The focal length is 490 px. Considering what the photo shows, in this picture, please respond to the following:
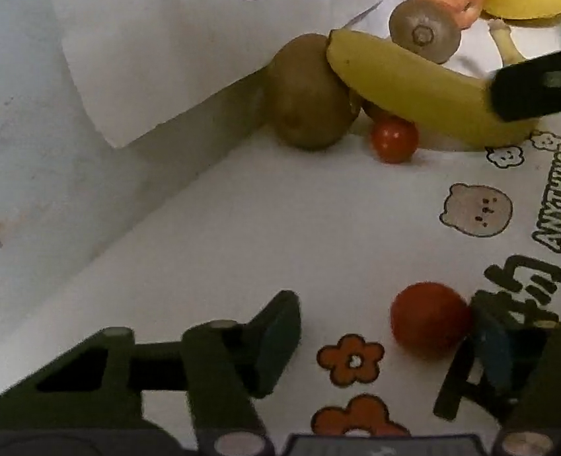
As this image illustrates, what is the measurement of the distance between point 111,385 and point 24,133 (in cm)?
12.1

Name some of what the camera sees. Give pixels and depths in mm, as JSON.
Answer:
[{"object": "small round red cherry tomato", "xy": [429, 319], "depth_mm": 147}]

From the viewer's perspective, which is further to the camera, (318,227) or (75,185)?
(318,227)

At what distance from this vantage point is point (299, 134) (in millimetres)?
248

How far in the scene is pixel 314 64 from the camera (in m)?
0.23

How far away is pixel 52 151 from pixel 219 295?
3.40 inches

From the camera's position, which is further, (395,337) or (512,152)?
(512,152)

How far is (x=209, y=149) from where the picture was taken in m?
0.25

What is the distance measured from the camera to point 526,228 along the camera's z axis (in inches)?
7.79

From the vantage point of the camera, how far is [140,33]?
0.615 feet

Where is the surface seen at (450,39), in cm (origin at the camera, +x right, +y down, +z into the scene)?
(12.1, -13.8, 32.3)

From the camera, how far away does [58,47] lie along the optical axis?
163 mm

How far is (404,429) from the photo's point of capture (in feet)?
0.45

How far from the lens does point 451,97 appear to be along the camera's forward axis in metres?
0.22

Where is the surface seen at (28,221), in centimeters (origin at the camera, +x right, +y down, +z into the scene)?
(-10.1, 0.0, 17.6)

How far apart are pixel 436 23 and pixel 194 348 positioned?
0.30 meters

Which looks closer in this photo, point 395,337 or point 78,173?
point 395,337

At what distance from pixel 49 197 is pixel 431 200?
0.17 m
